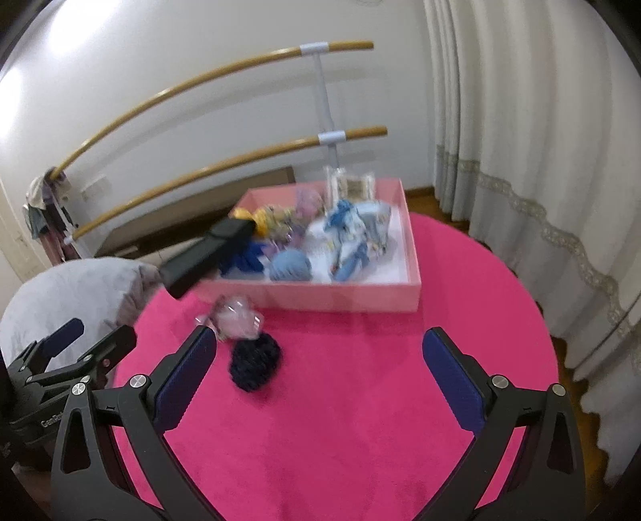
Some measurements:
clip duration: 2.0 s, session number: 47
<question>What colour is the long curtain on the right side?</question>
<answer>The curtain is white or off-white.</answer>
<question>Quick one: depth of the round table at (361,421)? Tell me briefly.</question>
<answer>178 millimeters.</answer>
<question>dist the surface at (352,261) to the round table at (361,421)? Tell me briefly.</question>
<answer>Roughly 176 millimeters in a straight line.</answer>
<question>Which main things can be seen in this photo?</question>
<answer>Robot grippers, table, box of small items, curtain, rails, pillow</answer>
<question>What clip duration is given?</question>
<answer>The clip duration given is 2.0 s.</answer>
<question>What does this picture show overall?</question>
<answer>Black gripper jaws reach over a bright pink round table holding a pale pink box of small items, with a curtain and wooden rails behind.</answer>
